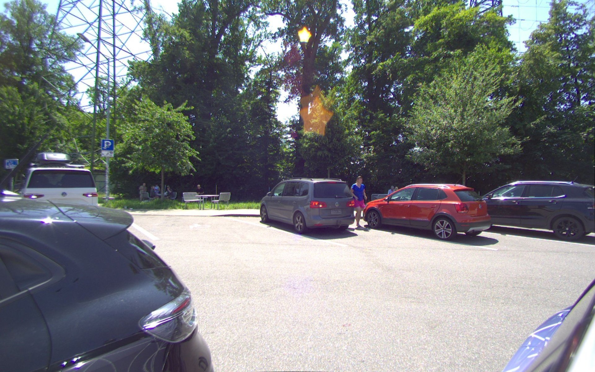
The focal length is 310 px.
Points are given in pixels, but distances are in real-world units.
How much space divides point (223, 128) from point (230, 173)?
3924 mm

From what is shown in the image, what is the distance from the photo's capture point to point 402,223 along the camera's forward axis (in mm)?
9394

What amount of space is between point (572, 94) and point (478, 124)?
44.8 feet

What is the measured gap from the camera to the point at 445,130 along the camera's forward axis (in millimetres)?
17182

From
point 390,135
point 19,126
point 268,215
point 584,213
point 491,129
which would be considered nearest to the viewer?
point 584,213

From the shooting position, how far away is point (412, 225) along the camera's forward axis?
9066mm

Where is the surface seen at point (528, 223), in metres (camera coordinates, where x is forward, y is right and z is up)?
(9.15, 7.00, -1.19)

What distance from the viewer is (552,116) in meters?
21.5

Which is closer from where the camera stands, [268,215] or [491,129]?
[268,215]

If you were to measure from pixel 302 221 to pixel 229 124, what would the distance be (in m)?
19.8

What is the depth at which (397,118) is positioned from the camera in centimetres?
2643

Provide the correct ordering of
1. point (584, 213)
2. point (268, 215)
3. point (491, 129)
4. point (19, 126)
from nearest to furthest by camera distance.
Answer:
point (584, 213) < point (268, 215) < point (491, 129) < point (19, 126)

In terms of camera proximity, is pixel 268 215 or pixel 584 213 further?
pixel 268 215

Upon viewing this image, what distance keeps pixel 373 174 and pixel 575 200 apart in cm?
1733

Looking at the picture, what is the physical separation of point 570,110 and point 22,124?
4230cm

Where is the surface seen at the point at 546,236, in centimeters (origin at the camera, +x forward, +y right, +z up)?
(881, 724, -149)

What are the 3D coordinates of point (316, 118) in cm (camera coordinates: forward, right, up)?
(1876, 140, 373)

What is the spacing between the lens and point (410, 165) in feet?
76.9

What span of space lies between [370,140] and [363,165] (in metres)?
4.29

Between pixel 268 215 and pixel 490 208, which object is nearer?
pixel 490 208

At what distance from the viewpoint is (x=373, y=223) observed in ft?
33.9

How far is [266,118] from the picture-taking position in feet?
87.8

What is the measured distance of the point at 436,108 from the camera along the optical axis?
1757cm
